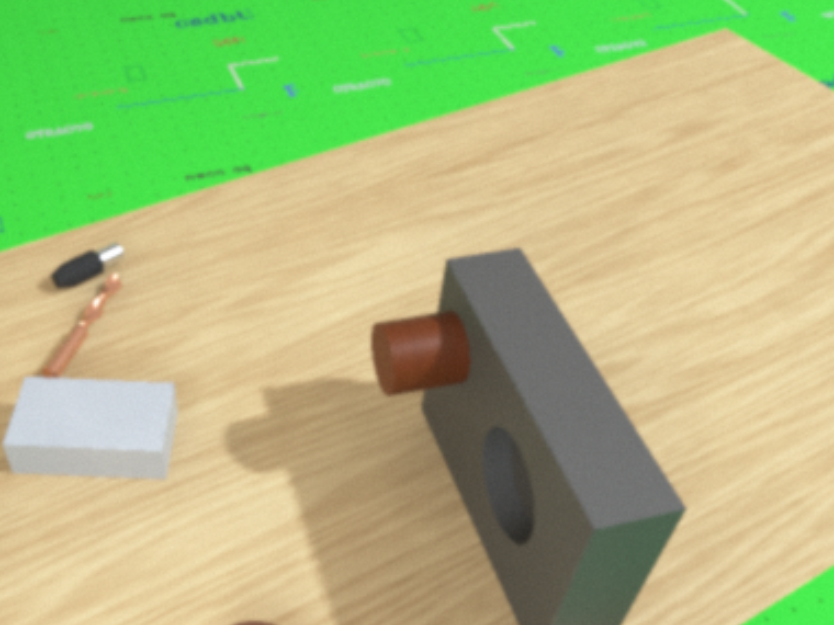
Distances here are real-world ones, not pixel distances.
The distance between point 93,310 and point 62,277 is 2.5 cm.
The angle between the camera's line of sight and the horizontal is 42°.
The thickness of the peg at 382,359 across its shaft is 2.8 cm.
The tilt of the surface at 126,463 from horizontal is 90°.
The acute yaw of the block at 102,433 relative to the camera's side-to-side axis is 2°.
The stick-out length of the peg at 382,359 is 2.9 cm.
